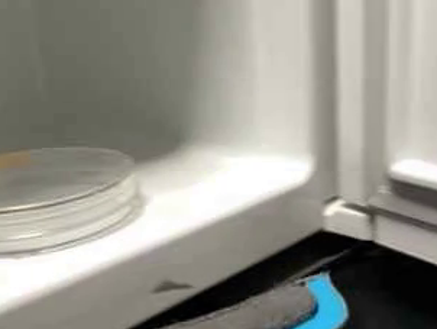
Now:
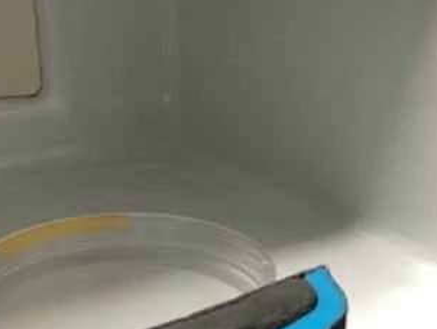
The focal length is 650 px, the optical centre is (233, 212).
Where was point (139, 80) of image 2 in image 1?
[8, 68]
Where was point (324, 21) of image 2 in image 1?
[137, 3]
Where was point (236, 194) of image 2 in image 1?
[97, 141]
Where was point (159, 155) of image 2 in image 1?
[35, 127]
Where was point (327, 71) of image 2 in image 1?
[146, 39]
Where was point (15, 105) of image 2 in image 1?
out of view
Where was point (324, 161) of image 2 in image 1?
[155, 105]
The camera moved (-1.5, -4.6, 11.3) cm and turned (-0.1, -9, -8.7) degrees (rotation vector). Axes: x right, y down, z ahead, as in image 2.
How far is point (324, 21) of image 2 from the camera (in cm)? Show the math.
Same point in image 1: (137, 3)
Lens distortion: small
Corrected for the turn = (137, 3) rotated by (0.1, 9, 8.7) degrees = (272, -1)
Parallax in x = 272 - 324 = -52 px
Pixels from centre = 272 - 233 = 39 px
Depth = (focal length · move right - pixels from centre · move ahead) / parallax = (650 · (-1.5) - 39 · 11.3) / (-52) = (-975 - 440.7) / (-52) = -1415.7 / (-52) = 27.2 cm
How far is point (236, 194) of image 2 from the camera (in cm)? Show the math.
Same point in image 1: (97, 141)
Lens distortion: small
Corrected for the turn = (97, 141) rotated by (0.1, 9, 8.7) degrees = (213, 129)
Parallax in y = 129 - 194 = -65 px
Pixels from centre = 129 - 212 = -83 px
Depth = (focal length · move down - pixels from centre · move ahead) / parallax = (650 · (-4.6) - (-83) · 11.3) / (-65) = (-2990 - (-937.9)) / (-65) = -2052.1 / (-65) = 31.6 cm
